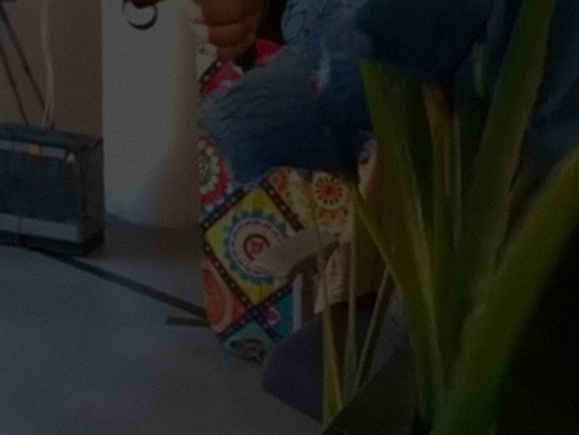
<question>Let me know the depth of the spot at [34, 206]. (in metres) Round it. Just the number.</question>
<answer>3.2</answer>
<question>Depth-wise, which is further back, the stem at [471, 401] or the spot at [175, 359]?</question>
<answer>spot at [175, 359]</answer>
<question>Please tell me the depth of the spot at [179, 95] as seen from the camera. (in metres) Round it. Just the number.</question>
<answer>3.4</answer>
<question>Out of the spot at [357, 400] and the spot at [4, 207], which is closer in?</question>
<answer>spot at [357, 400]</answer>
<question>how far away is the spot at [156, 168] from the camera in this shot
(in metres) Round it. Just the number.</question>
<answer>3.5</answer>
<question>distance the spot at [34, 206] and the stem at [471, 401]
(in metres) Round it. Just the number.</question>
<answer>3.4</answer>
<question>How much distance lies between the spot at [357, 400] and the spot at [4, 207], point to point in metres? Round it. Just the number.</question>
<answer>3.4</answer>
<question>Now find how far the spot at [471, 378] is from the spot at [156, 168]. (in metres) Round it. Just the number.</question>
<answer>3.6</answer>
